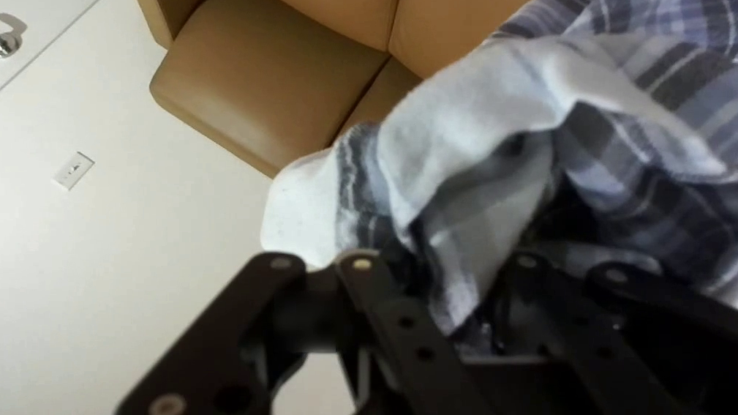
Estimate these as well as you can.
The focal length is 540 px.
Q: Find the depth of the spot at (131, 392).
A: 3.4 inches, roughly.
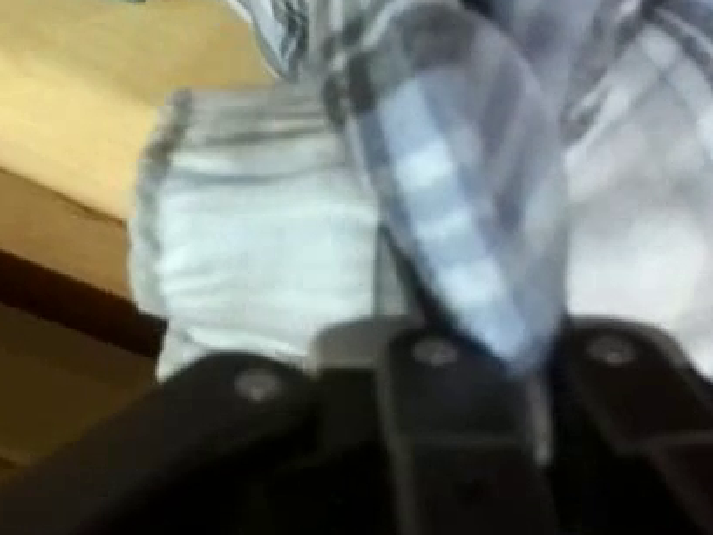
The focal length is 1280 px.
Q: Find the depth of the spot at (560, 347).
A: 5.4 inches, roughly.
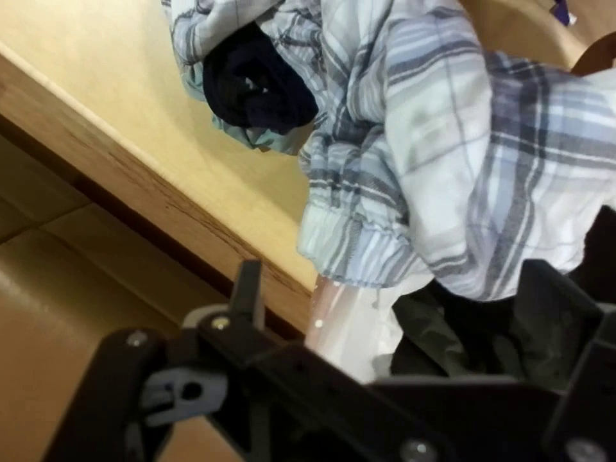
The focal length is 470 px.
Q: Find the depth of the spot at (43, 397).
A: 33.4 inches, roughly.
